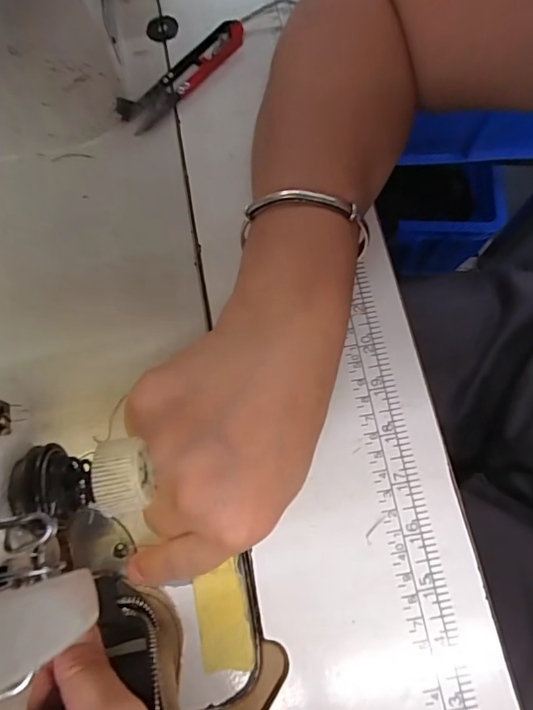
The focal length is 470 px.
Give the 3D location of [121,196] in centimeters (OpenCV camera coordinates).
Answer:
(-9.2, -10.0, 30.1)

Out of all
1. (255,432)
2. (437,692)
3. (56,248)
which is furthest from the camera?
(56,248)

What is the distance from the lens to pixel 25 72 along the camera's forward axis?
0.258 m

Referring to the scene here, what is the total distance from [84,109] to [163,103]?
52mm

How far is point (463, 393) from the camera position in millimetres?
430

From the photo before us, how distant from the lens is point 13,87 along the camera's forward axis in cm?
26.6

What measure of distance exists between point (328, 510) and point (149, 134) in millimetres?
259

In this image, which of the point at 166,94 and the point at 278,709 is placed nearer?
the point at 278,709

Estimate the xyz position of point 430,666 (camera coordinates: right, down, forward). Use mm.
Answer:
(77, 147, 224)

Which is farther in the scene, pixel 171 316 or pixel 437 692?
pixel 171 316

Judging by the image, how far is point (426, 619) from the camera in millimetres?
230

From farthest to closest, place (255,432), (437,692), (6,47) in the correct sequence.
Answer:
(6,47)
(437,692)
(255,432)

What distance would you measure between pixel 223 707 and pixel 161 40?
40.6cm

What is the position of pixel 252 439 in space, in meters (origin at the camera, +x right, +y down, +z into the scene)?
(-0.005, 0.033, 0.184)

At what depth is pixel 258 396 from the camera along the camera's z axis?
0.622 feet

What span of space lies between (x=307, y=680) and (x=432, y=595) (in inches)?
2.85

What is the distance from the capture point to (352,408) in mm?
260

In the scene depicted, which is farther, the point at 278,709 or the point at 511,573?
the point at 511,573

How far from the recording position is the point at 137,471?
0.412ft

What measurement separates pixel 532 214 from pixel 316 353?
2.406 feet

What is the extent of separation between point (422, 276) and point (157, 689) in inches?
33.32

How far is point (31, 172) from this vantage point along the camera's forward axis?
0.305m

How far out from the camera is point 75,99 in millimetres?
283
